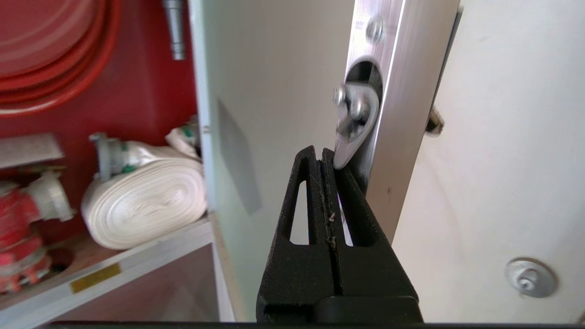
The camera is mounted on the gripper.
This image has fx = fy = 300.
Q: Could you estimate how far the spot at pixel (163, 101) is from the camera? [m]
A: 0.770 m
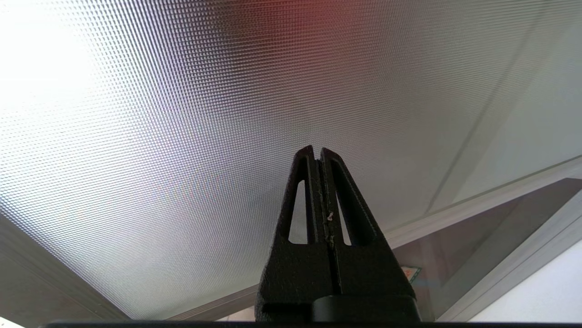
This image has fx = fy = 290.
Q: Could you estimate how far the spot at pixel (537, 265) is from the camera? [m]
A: 0.577 m
